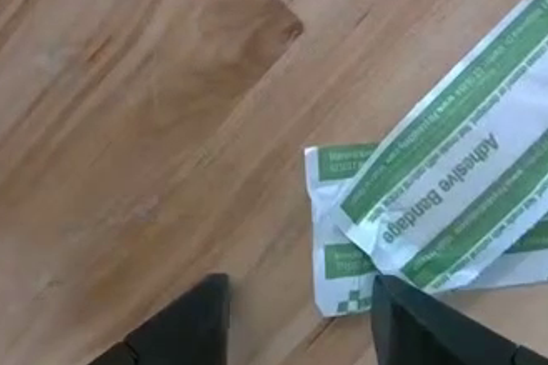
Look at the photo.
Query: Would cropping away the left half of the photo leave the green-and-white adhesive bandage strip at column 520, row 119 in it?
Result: yes
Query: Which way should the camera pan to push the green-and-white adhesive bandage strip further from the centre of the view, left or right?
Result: left
